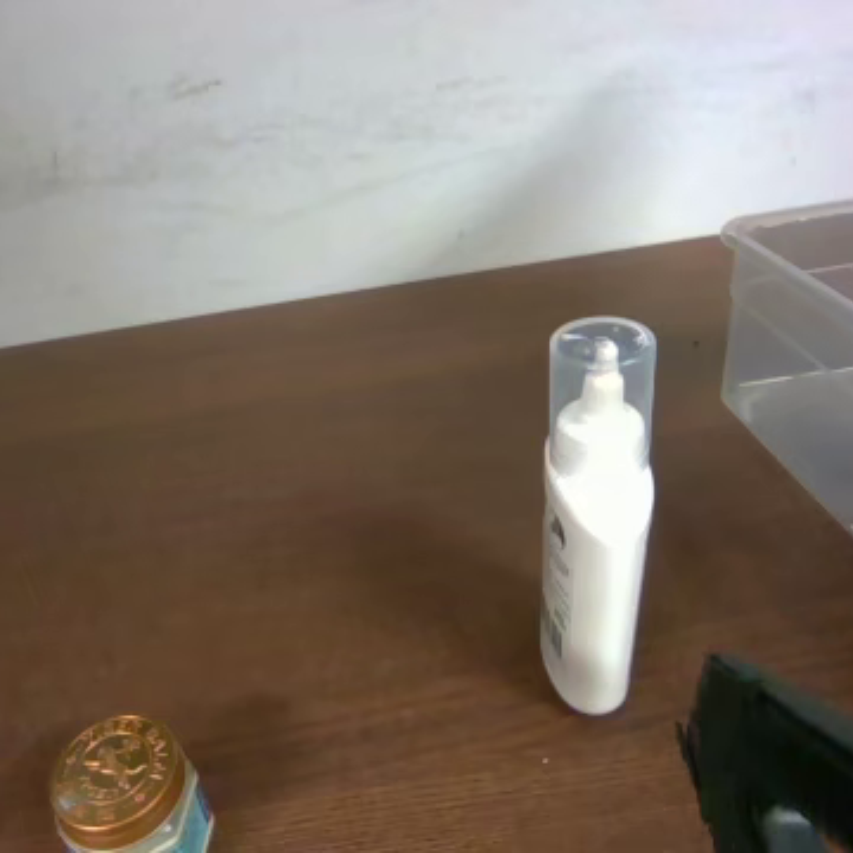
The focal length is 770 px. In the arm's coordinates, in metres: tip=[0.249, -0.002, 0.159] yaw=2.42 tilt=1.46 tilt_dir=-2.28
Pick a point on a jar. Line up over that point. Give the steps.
Jar: at (124, 785)
Where the gripper would land: below the picture
Error right in the picture ≈ -0.071 m
Error up in the picture ≈ 0.069 m
Picture right, in the arm's axes = (cos(yaw), sin(yaw)) = (cos(2.42), sin(2.42)) = (-0.751, 0.661)
Picture up, in the arm's axes = (-sin(yaw), cos(yaw)) = (-0.661, -0.751)
Move = error right × picture right + error up × picture up = -0.071 × (-0.751, 0.661) + 0.069 × (-0.661, -0.751) = (0.008, -0.099) m
New position = tip + move = (0.249, -0.002) + (0.008, -0.099) = (0.257, -0.101) m
Length of the move = √(0.008² + (-0.099)²) = 0.099 m
Already lined up (within 0.02 m)? 0.099 ≥ 0.02, so no
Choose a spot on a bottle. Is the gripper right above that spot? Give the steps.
Bottle: at (598, 482)
Where the gripper would land: below the picture
Error right in the picture ≈ 0.074 m
Error up in the picture ≈ 0.119 m
Picture right, in the arm's axes = (cos(yaw), sin(yaw)) = (cos(2.42), sin(2.42)) = (-0.751, 0.661)
Picture up, in the arm's axes = (-sin(yaw), cos(yaw)) = (-0.661, -0.751)
Move = error right × picture right + error up × picture up = 0.074 × (-0.751, 0.661) + 0.119 × (-0.661, -0.751) = (-0.134, -0.040) m
New position = tip + move = (0.249, -0.002) + (-0.134, -0.040) = (0.115, -0.042) m
Length of the move = √((-0.134)² + (-0.040)²) = 0.140 m
Lined up (within 0.02 m)? 0.140 ≥ 0.02, so no
